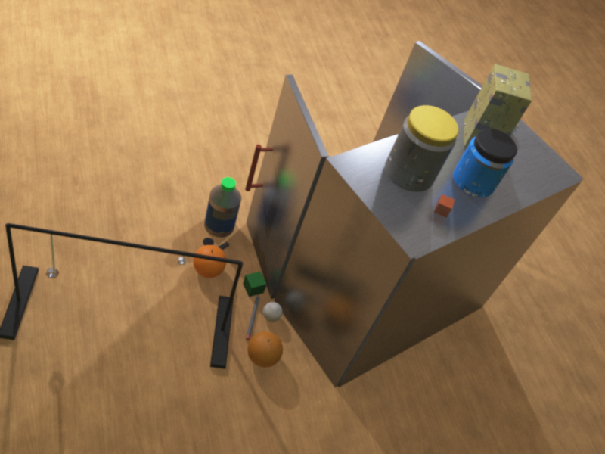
Quick check: how far is the box near x=498, y=102 from the ball near x=272, y=312? In feet, please. Answer: 1.9 ft
how far apart pixel x=401, y=111 and the cube near x=254, y=284
In feet, please. Answer: 1.6 ft
Work out whether the block near x=444, y=206 or the ball near x=272, y=312 is the more distant one. Answer: the ball
Please report the distance between the lens and the box near x=498, y=102. In feet, please. Answer: 3.7 ft
If I'm looking through this camera, how far away is pixel x=401, y=111? In feet, please. Answer: 5.0 ft
